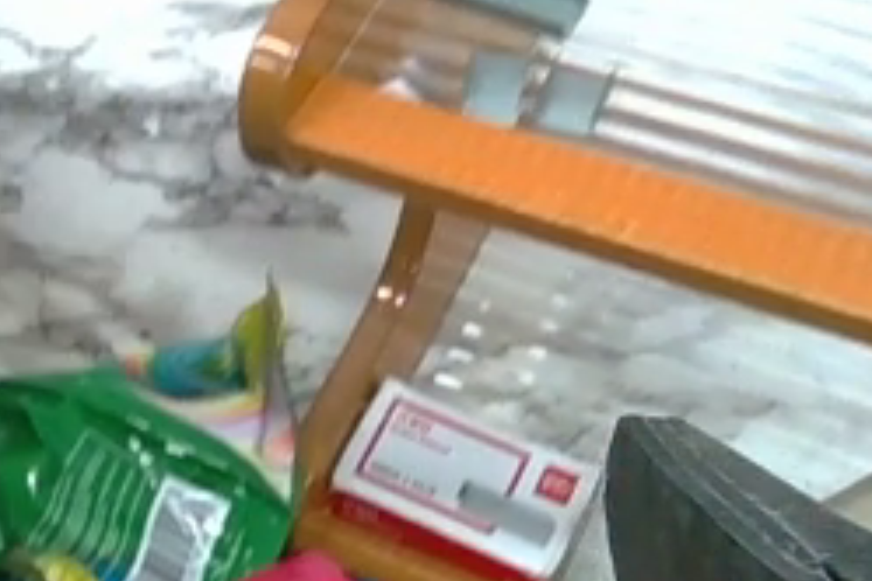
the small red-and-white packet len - 0.068 m
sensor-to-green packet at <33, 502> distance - 0.329 m
